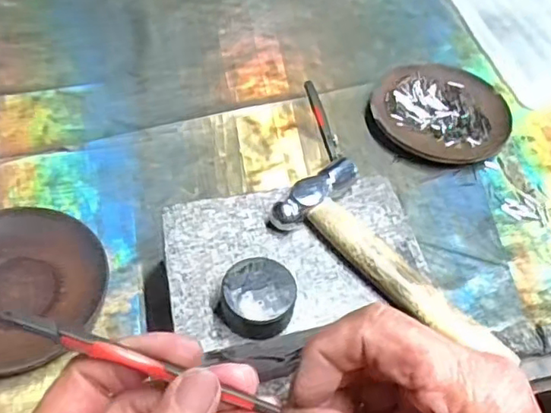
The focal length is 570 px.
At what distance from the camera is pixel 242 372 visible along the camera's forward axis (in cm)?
21.0

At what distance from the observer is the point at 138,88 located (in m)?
0.484

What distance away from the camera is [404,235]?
0.340 m

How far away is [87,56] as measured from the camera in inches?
20.03

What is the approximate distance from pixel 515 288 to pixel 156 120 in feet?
0.981

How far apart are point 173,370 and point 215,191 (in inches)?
9.40

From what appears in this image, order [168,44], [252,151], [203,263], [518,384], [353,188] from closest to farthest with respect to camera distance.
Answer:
[518,384] < [203,263] < [353,188] < [252,151] < [168,44]

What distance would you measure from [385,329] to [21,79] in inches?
16.72

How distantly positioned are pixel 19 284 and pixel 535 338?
12.92 inches

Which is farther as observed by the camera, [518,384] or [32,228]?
[32,228]

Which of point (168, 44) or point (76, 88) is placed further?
point (168, 44)

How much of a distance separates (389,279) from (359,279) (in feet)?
0.063

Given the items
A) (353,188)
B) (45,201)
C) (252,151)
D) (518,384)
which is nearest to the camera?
(518,384)

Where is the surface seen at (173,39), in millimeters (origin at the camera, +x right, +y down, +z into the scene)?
(-95, -156, 532)

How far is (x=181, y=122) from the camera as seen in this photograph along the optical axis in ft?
1.533

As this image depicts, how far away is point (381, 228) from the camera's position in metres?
0.343

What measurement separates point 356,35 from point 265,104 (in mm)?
141

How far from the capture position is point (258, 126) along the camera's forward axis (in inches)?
18.59

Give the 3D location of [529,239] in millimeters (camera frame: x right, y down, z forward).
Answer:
(187, 24, 423)

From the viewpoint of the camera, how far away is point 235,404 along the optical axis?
8.06 inches

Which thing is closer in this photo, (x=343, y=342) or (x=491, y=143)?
(x=343, y=342)

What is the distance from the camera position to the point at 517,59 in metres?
0.553

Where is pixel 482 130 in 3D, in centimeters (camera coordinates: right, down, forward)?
(17.1, -6.3, 47.5)
